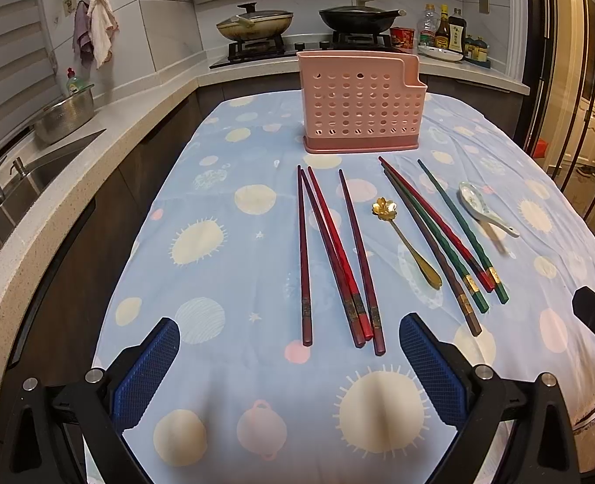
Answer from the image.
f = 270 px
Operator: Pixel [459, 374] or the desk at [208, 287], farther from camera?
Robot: desk at [208, 287]
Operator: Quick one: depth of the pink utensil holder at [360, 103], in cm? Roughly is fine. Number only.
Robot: 33
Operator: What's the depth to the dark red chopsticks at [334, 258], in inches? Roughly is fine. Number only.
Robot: 10
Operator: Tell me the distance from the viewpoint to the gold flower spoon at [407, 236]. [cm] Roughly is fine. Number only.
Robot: 26
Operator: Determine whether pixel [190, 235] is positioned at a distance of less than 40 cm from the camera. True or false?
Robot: True.
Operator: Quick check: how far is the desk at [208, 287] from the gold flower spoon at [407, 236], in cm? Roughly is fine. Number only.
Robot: 20
